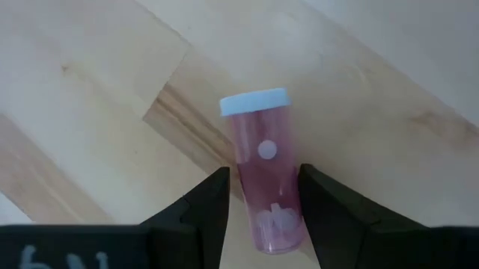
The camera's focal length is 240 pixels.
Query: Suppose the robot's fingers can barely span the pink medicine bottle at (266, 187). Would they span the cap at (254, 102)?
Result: yes
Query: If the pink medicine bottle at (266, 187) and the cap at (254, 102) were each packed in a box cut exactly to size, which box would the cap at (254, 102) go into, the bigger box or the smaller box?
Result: the smaller box
